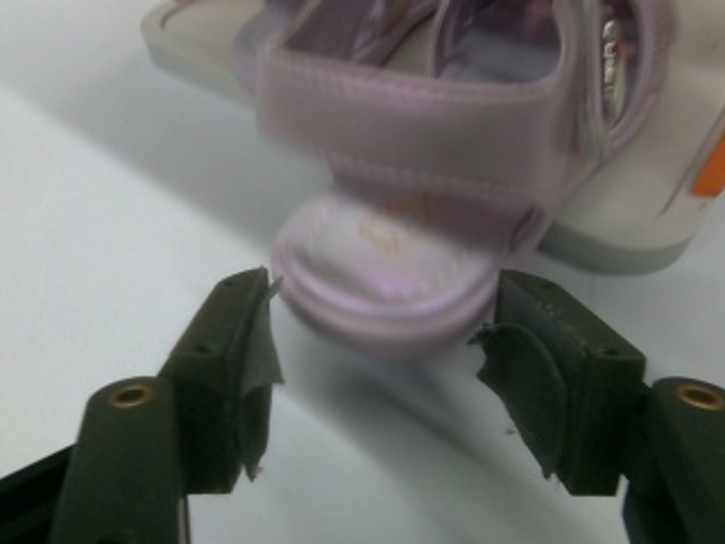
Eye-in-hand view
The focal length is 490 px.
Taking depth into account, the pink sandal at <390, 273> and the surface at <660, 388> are 0.049 m apart.
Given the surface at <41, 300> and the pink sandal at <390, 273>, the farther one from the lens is the surface at <41, 300>.
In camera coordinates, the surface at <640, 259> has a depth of 0.140 m.
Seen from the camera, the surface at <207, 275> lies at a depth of 0.153 m.
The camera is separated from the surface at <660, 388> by 0.066 m.
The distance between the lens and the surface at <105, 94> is 0.212 m.
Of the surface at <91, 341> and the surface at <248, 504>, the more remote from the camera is the surface at <91, 341>.
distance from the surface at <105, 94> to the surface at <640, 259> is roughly 0.218 m
